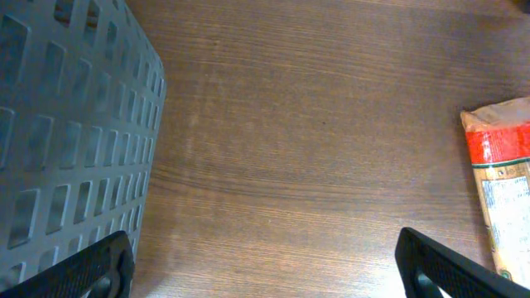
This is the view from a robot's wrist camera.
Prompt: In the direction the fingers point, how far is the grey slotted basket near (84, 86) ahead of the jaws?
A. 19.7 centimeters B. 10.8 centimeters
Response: B

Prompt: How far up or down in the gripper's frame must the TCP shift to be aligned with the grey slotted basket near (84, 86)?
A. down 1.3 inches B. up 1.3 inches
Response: B

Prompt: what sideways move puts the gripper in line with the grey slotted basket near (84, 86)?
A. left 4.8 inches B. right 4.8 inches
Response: A

